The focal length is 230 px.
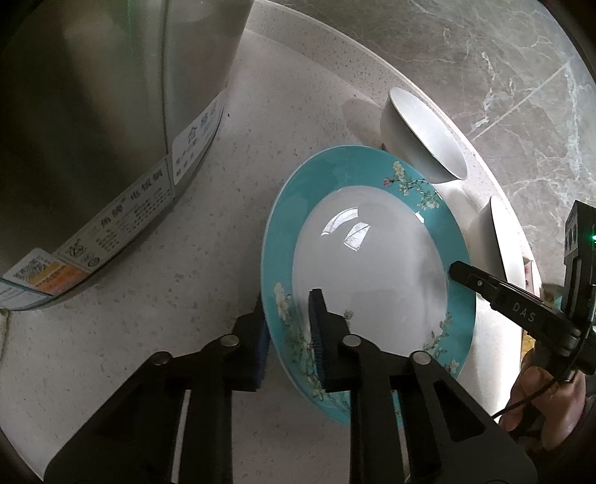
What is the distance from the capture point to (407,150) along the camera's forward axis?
0.623ft

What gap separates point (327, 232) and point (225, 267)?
0.077 meters

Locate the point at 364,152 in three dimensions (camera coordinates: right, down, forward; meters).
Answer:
(0.062, -0.074, 0.182)

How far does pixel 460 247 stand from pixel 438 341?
3.82 inches

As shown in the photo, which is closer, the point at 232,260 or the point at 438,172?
the point at 232,260

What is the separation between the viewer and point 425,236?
198mm

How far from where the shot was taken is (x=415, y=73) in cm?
24.7

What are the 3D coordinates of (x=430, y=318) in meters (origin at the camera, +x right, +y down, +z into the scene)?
(0.127, 0.074, 0.174)

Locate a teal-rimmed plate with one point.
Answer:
[369, 261]

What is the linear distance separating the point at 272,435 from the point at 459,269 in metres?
0.210

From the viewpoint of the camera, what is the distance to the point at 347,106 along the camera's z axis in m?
0.272

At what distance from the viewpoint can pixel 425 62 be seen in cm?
22.2

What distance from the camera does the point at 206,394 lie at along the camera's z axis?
0.170 feet

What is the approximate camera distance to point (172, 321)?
10.5cm

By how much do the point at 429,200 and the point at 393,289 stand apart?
101 mm

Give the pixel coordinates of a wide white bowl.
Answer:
(499,238)

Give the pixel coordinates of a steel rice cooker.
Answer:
(93,149)

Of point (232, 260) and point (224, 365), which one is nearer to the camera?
point (224, 365)

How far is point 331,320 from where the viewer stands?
96mm

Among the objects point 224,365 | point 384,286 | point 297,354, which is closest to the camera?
point 224,365
